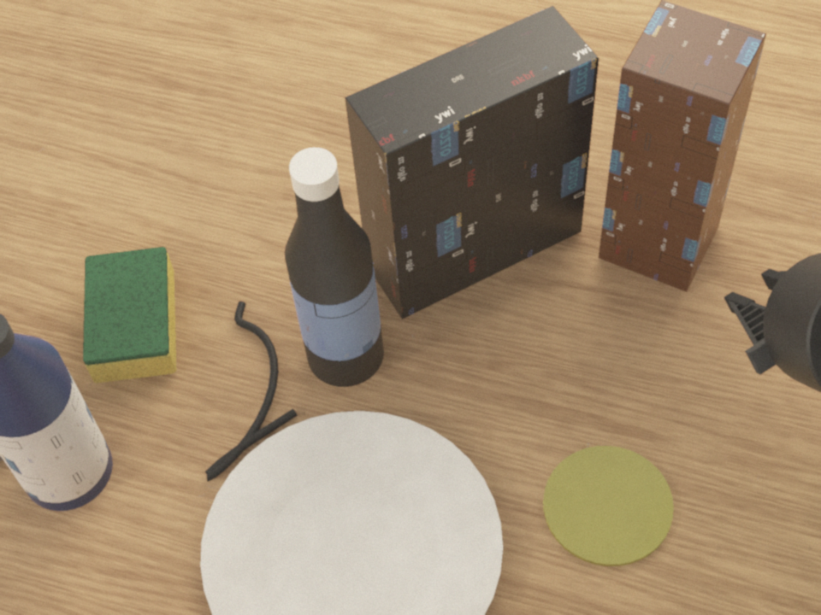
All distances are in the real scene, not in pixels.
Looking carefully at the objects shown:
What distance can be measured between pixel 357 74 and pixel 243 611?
507 millimetres

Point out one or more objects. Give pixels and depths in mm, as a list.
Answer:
- box [676, 141]: 914 mm

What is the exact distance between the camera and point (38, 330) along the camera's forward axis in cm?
105.7

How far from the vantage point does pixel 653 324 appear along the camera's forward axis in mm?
1033

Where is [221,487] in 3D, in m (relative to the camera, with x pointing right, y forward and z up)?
(-0.139, 0.975, -0.132)

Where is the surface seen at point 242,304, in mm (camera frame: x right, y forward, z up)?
(-133, 1054, 2)

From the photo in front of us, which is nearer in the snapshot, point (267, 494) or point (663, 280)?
point (267, 494)

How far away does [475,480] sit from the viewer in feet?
3.122

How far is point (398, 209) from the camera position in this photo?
0.930 meters

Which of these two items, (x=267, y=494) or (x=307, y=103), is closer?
(x=267, y=494)

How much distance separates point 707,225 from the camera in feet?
3.291

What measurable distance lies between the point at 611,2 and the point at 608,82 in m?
0.098

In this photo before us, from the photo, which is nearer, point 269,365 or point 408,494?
point 408,494

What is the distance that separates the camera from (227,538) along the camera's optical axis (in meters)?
0.939

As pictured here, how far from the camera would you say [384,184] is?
912 mm

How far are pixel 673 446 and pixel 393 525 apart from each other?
0.214 metres

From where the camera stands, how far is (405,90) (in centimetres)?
90.4

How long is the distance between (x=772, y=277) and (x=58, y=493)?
1.685ft
